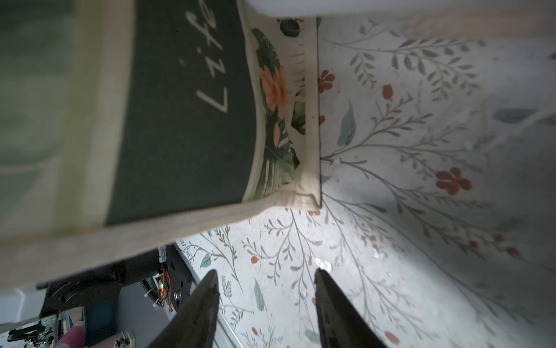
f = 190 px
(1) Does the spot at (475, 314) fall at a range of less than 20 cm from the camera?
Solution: yes
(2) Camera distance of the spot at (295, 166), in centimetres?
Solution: 17.4 cm
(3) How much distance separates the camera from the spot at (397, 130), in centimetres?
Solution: 12.5 cm
